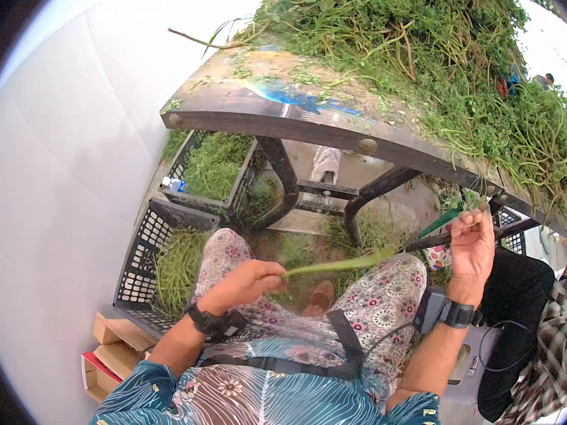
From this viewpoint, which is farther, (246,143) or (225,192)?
(246,143)

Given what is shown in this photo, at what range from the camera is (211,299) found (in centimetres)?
28.4

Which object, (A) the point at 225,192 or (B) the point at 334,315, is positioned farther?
(A) the point at 225,192

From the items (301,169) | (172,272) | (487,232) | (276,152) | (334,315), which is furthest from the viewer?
(301,169)

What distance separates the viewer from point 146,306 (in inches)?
30.52

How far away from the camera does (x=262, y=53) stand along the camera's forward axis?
16.11 inches

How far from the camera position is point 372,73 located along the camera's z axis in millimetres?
378

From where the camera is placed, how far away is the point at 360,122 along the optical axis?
30.8cm

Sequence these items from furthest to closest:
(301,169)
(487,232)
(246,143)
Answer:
(301,169)
(246,143)
(487,232)

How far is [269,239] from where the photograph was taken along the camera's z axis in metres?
1.000

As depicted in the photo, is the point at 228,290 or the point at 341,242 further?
the point at 341,242

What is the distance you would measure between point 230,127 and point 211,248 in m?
0.287

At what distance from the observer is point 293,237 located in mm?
1003

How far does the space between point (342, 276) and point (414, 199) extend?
0.668 metres

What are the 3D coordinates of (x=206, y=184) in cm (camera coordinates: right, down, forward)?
(-29.9, -10.8, 80.7)

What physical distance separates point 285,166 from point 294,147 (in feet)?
2.302

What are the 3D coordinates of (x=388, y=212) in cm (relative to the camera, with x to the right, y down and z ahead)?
(56.7, -0.5, 108.6)

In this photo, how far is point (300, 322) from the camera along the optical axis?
0.370 meters

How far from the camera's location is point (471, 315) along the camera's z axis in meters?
0.192

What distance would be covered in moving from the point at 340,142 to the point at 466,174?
25.7 centimetres

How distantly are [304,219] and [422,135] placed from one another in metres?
0.723

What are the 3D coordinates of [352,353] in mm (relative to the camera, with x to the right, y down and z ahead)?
(115, 244, 304)

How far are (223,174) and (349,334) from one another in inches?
27.23
